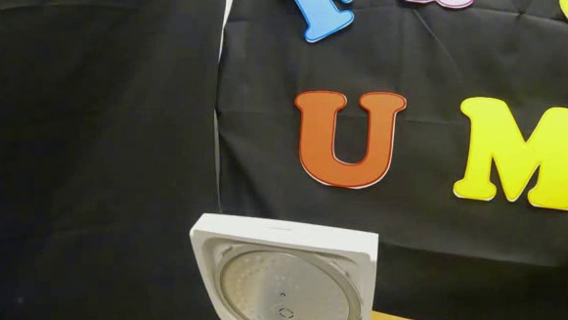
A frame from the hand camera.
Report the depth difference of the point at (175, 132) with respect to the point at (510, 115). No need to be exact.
Approximately 275 mm.
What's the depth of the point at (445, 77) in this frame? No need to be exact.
Approximately 698 mm.
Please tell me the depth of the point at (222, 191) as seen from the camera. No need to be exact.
Approximately 1016 mm.
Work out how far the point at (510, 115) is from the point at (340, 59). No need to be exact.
Approximately 488 mm.
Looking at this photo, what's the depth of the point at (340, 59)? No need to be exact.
Approximately 833 mm.
